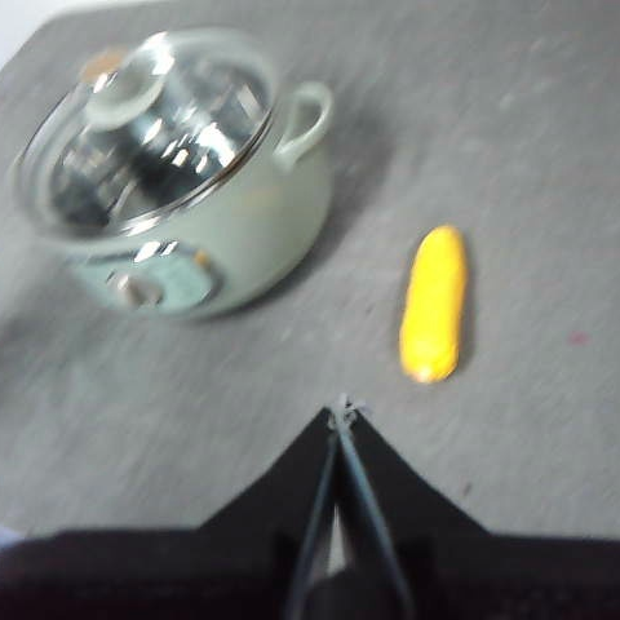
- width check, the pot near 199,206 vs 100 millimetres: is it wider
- Yep.
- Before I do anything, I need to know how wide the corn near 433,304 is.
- It measures about 45 millimetres.
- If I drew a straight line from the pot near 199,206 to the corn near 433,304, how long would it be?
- Estimated: 180 millimetres.
